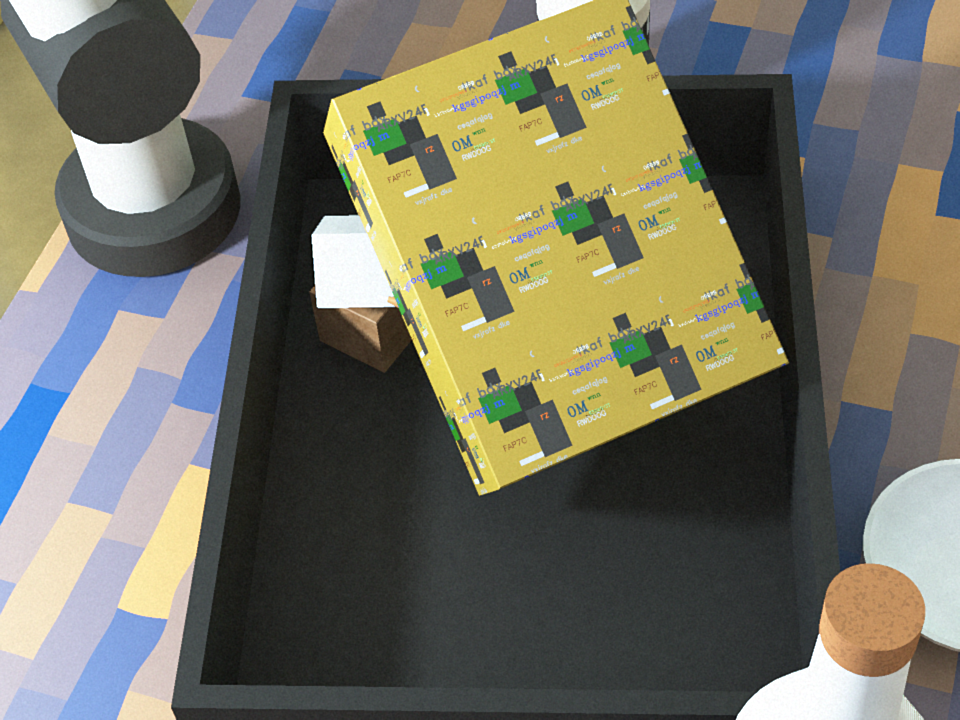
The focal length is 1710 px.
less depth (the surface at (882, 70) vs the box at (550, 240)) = the box at (550, 240)
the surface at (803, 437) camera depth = 828 mm
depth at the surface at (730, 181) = 1030 mm
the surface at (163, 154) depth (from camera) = 973 mm
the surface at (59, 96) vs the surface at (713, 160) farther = the surface at (713, 160)
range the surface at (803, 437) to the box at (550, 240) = 155 mm
